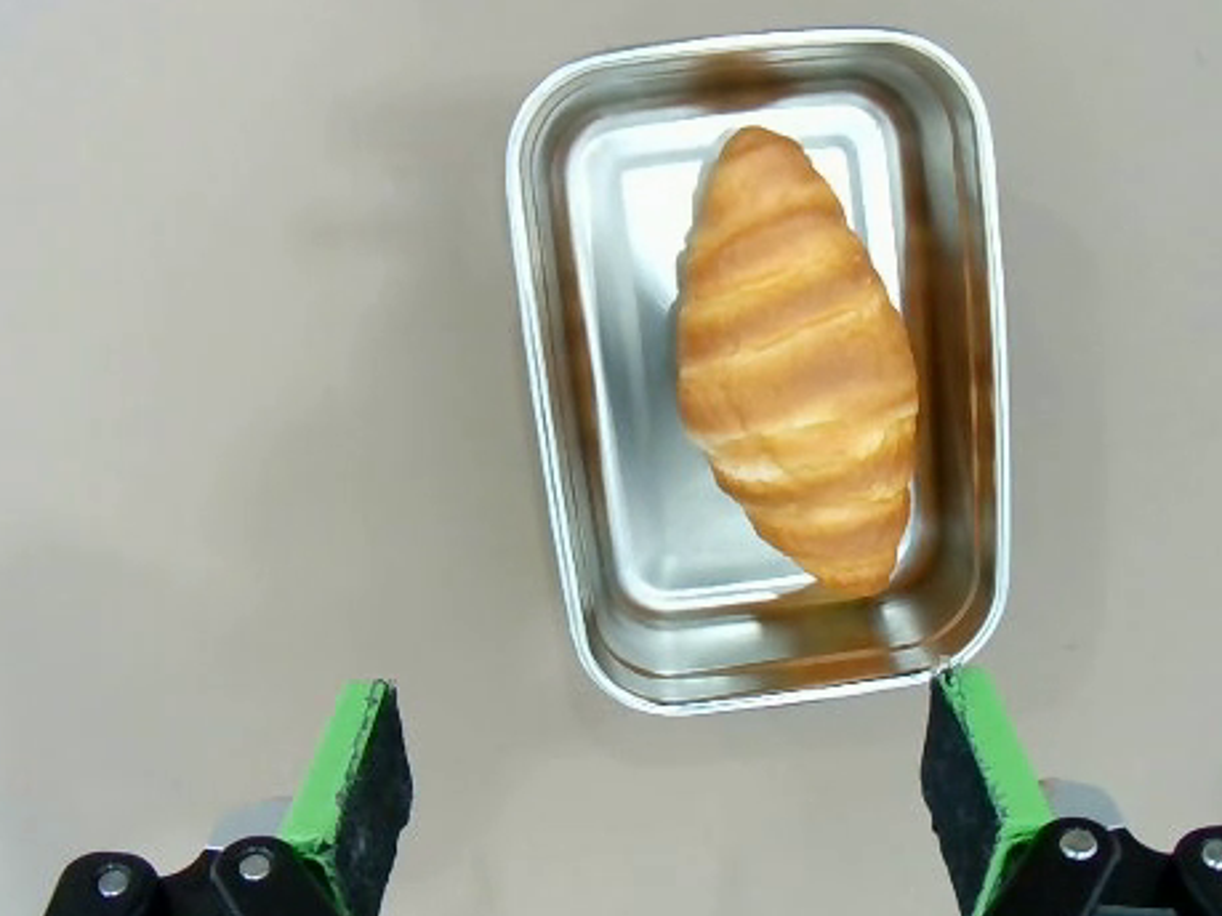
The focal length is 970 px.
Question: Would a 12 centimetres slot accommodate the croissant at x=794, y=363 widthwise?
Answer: Yes

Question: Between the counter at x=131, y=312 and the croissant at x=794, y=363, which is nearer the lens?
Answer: The croissant

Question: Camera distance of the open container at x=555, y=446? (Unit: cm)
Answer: 26.1 centimetres

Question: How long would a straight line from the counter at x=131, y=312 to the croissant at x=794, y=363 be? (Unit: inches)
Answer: 8.7 inches

